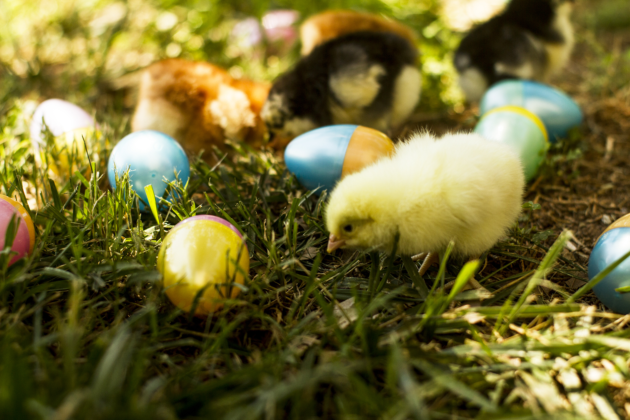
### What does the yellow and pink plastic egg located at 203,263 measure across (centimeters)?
I'd estimate 3.9 cm.

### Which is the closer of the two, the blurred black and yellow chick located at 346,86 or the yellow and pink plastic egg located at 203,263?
The yellow and pink plastic egg is the nearer one.

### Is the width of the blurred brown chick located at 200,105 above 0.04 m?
Yes.

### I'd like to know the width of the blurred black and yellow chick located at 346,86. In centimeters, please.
About 5.7 cm, judging by the image.

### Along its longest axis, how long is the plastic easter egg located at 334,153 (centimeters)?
Best guess, 5.5 cm.

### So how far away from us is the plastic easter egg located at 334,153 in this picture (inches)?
I'd estimate 10.6 in.

